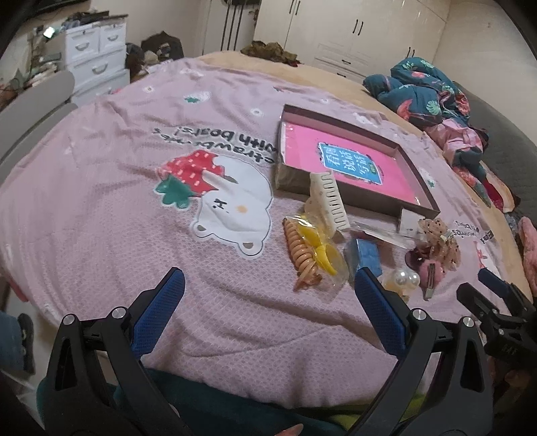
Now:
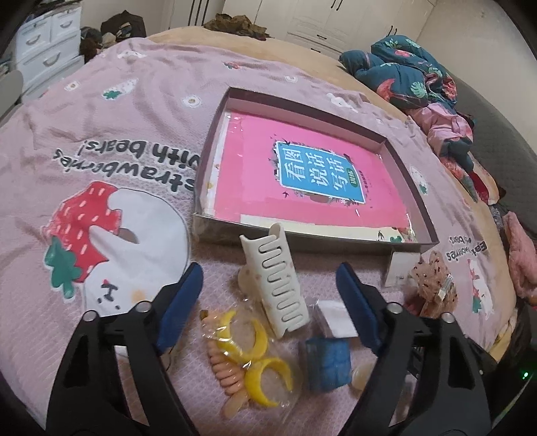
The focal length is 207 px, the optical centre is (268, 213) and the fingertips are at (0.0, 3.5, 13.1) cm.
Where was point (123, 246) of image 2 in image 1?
[228, 183]
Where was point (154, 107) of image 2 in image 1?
[232, 112]
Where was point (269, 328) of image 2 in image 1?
[325, 229]
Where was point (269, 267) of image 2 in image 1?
[327, 188]
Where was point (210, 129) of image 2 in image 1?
[277, 130]
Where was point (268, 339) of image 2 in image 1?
[325, 236]
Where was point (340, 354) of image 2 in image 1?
[372, 250]
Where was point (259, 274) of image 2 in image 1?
[321, 191]
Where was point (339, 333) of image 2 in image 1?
[369, 234]
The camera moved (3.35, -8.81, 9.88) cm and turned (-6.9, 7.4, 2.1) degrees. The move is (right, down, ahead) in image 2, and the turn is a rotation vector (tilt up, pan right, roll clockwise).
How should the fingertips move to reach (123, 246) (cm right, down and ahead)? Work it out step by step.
Same point in image 1: (228, 183)
Lens distortion: too large to triangulate
Estimated depth ~ 13.2 cm
Right of the camera ~ -11.4 cm
Down from the camera ~ 2.6 cm
From the fingertips = (right, down, depth) - fingertips = (-11.4, 2.6, 13.2) - (0.0, 3.5, 13.1) = (-11.4, -0.9, 0.1) cm
Would closing now pinch that exact spot? no
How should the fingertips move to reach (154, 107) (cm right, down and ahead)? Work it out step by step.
Same point in image 1: (232, 112)
Lens distortion: too large to triangulate
Estimated depth ~ 22.8 cm
Right of the camera ~ -15.8 cm
Down from the camera ~ -14.7 cm
From the fingertips = (right, down, depth) - fingertips = (-15.8, -14.7, 22.8) - (0.0, 3.5, 13.1) = (-15.8, -18.2, 9.7) cm
Would closing now pinch that exact spot? no
